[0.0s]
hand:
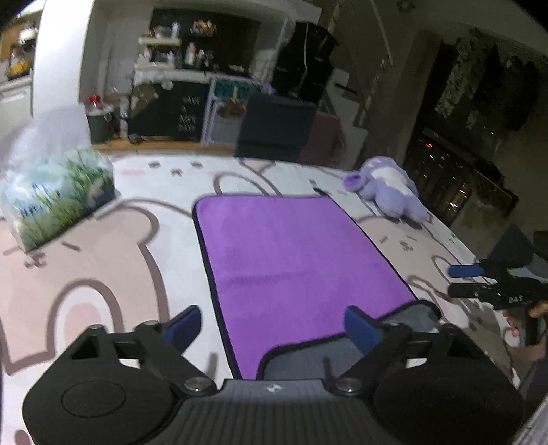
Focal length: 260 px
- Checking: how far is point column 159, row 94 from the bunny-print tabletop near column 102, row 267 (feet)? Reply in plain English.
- Straight line: 6.2 ft.
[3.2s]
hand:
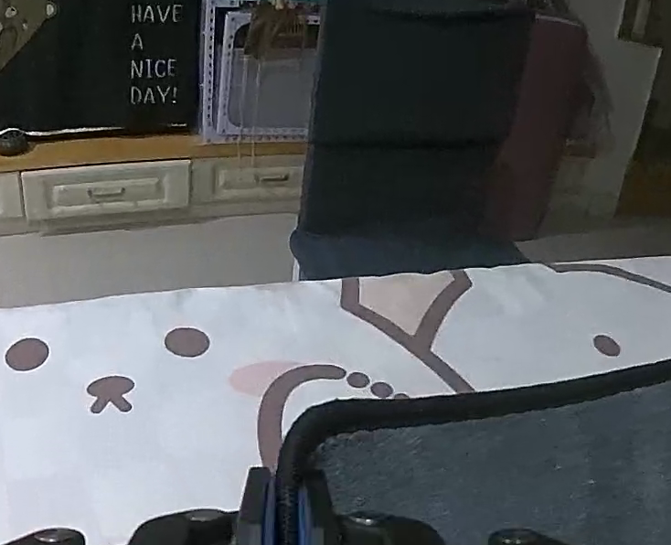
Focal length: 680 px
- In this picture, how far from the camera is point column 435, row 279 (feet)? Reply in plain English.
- It's 1.5 ft away.
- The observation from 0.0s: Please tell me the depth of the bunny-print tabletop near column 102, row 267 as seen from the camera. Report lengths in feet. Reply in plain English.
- Somewhere near 0.8 ft.
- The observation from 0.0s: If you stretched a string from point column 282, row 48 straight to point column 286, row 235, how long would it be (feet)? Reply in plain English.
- Roughly 6.1 ft.
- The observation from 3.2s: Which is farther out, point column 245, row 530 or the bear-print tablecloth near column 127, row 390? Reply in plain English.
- It's the bear-print tablecloth near column 127, row 390.
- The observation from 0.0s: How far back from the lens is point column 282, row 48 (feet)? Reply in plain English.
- Roughly 4.9 ft from the viewpoint.
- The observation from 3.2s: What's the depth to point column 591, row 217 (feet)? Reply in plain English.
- That's 8.1 ft.
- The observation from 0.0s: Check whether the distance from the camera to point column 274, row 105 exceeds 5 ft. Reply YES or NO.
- NO
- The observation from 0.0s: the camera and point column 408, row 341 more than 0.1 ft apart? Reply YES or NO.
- YES
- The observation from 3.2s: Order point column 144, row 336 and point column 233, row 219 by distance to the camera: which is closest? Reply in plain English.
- Point column 144, row 336, by the look of it.
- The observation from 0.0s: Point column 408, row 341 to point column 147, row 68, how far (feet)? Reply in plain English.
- Roughly 7.0 ft in a straight line.
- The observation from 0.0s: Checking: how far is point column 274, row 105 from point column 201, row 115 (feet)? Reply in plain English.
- Straight line: 3.3 ft.
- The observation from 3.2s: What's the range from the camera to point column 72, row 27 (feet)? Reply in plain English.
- I'd say 5.5 ft.
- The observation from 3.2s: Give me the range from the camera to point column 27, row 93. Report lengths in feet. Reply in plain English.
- 5.7 ft from the camera.
